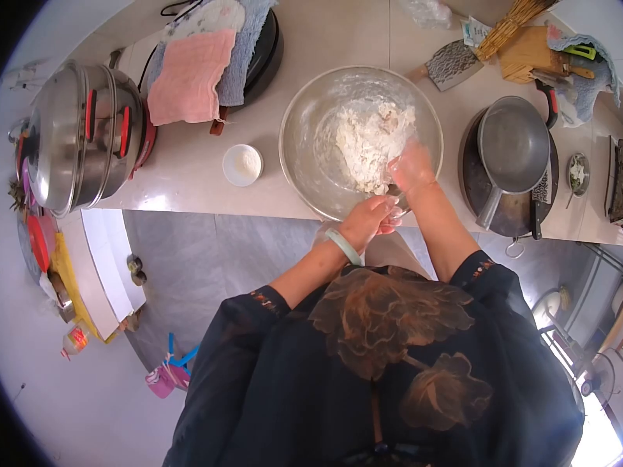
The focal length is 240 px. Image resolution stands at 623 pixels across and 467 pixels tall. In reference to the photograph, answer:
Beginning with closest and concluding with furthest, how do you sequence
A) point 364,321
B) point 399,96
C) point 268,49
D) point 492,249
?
point 364,321 < point 268,49 < point 399,96 < point 492,249

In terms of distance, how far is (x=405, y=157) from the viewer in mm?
328

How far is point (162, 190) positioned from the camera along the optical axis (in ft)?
1.911

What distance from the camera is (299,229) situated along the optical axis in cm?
129.7

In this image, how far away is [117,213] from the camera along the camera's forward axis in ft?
4.344

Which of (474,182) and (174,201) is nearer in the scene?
(474,182)

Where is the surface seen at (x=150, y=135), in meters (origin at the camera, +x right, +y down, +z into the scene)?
(-0.429, -0.249, 0.482)

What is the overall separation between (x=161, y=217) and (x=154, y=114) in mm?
1184

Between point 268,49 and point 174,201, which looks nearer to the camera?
point 268,49

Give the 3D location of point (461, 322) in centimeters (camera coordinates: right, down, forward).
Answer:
(15.1, 9.3, 19.6)

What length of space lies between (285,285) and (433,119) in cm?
39.6

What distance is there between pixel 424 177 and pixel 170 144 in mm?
598

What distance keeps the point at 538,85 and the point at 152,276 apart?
2.284m

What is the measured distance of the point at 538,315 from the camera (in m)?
1.148

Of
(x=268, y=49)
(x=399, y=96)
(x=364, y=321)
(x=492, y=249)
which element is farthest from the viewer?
(x=492, y=249)

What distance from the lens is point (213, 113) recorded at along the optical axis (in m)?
0.346

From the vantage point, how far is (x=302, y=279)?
347 millimetres

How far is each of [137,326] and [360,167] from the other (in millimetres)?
1905

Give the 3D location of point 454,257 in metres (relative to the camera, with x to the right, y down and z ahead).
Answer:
(0.207, 0.036, 0.302)

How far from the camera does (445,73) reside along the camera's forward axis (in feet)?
1.246

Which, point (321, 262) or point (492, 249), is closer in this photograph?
point (321, 262)

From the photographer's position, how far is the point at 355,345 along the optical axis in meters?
0.198

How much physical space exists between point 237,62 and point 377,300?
1.387ft
